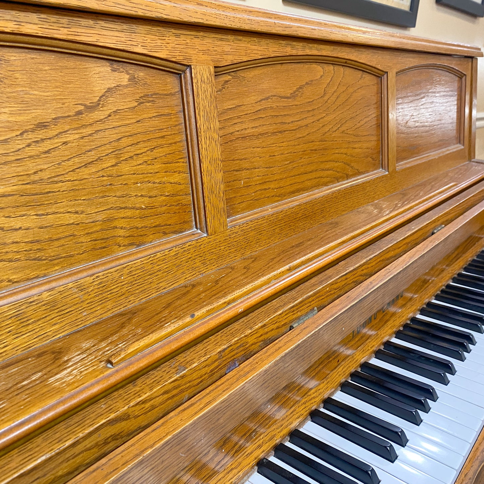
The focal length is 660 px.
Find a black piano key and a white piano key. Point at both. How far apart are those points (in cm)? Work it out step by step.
Black piano key: pixel (367, 421), depth ≈ 60.4 cm
White piano key: pixel (417, 445), depth ≈ 58.8 cm
Gap across the image ≈ 4.5 cm
Depth gap = 60.4 − 58.8 = 1.6 cm
Straight-line distance = √(gap across the image² + depth gap²) = √(4.5² + 1.6²) = 4.8 cm
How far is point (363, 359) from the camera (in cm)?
68.9
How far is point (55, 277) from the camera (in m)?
0.511
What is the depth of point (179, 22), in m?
0.555
